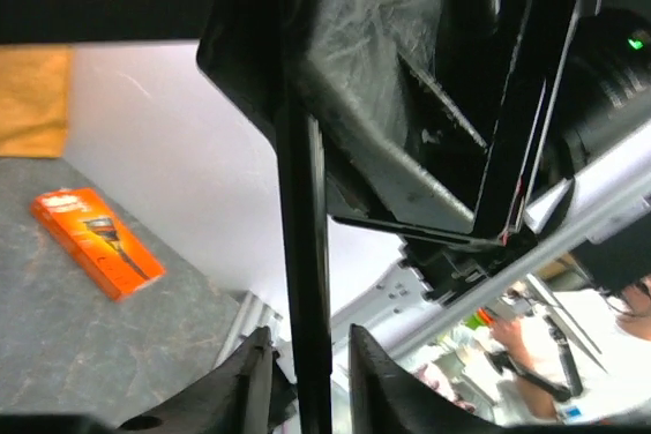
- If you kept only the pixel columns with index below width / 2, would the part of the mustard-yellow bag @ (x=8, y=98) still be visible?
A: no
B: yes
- B
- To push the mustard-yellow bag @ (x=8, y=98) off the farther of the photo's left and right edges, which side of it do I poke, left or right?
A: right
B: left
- B
